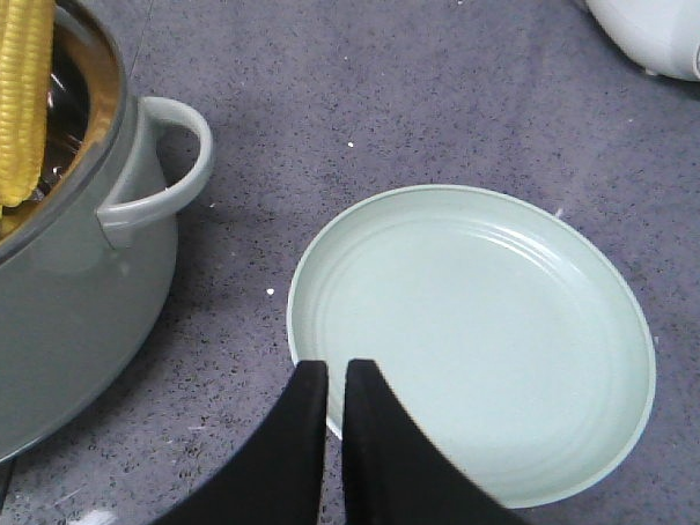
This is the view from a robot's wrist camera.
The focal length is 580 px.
Q1. Could you tell me how far to the left or right the cob @ (10, 31) is from the fingers?
A1. 145 mm to the left

Q2. Quick check: fingertips to the cob @ (10, 31), along the approach axis, how far?
A2. 178 mm

Q3. In 3D, how far are the fingertips from the white plate @ (502, 328)?
A3. 239 mm

Q4. Gripper frame: the cob @ (10, 31)'s up/down offset from the tool axis?
A4. 74 mm up

